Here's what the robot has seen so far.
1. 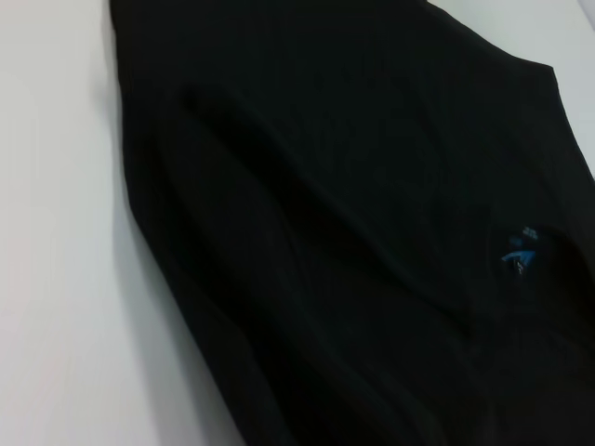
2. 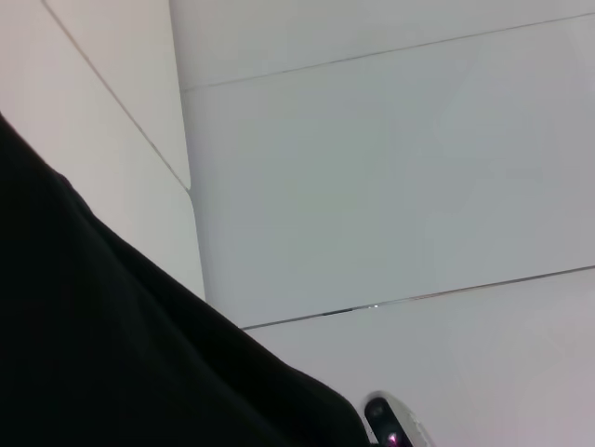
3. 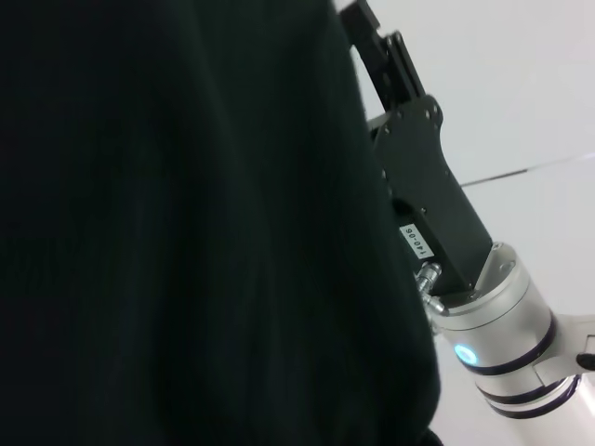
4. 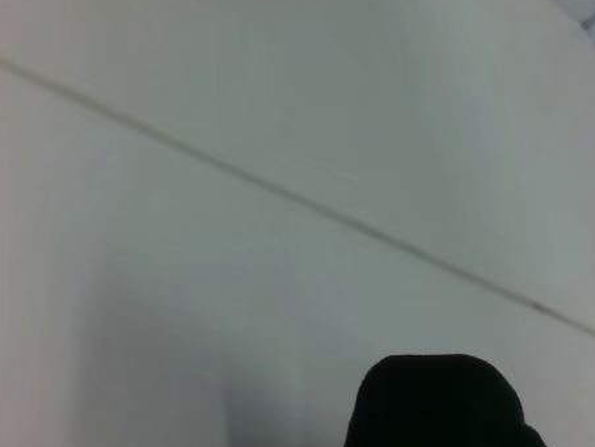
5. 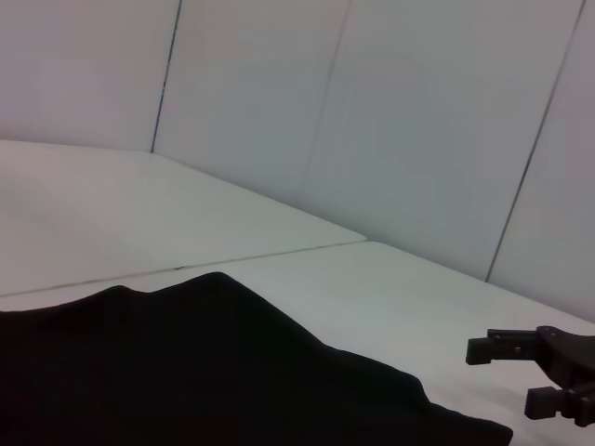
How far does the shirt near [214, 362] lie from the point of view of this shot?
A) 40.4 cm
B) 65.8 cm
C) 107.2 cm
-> A)
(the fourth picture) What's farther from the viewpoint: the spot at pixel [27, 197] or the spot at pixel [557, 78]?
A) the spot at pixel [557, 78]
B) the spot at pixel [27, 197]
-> A)
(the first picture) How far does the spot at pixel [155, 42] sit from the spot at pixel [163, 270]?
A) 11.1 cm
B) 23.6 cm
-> A)
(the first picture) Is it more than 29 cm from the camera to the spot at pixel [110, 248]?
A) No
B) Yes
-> A)
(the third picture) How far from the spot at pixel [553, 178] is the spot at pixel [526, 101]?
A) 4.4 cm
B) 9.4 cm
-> B)
